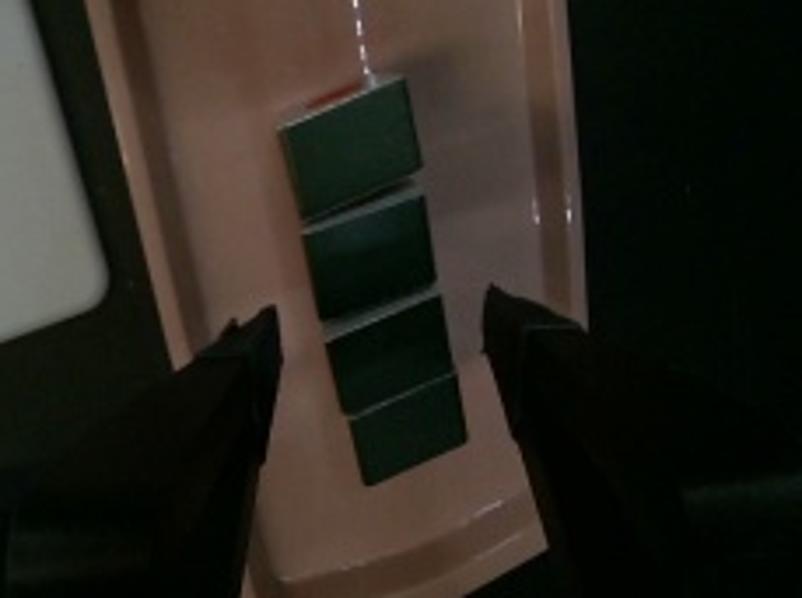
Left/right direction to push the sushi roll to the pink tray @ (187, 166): left.
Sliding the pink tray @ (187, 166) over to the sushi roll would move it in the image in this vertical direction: down.
